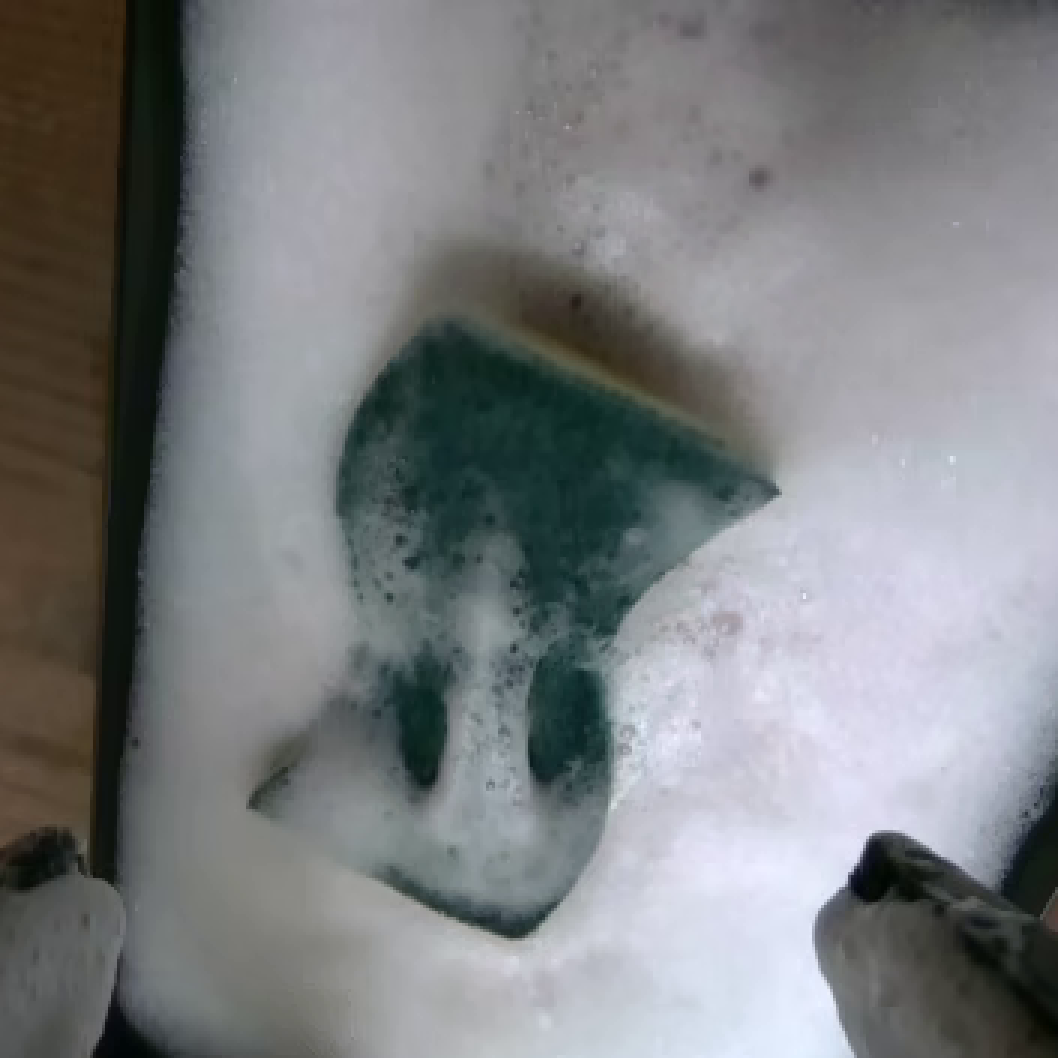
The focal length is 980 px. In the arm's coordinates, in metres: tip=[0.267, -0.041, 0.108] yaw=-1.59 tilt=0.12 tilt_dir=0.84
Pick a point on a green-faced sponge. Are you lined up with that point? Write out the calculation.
Green-faced sponge: at (508, 648)
Going straight down, the gripper lands at: (511, 542)
Gap right in the image ≈ 0.000 m
Gap up in the image ≈ -0.022 m
Image right, in the arm's axes = (cos(yaw), sin(yaw)) = (cos(-1.59), sin(-1.59)) = (-0.019, -1.000)
Image up, in the arm's axes = (-sin(yaw), cos(yaw)) = (1.000, -0.019)
Move = gap right × image right + gap up × image up = 0.000 × (-0.019, -1.000) + (-0.022) × (1.000, -0.019) = (-0.022, 0.000) m
Target = tip + move = (0.267, -0.041) + (-0.022, 0.000) = (0.245, -0.041) m
Distance to move = √((-0.022)² + 0.000²) = 0.022 m
Lined up (within 0.02 m)? 0.022 ≥ 0.02, so no
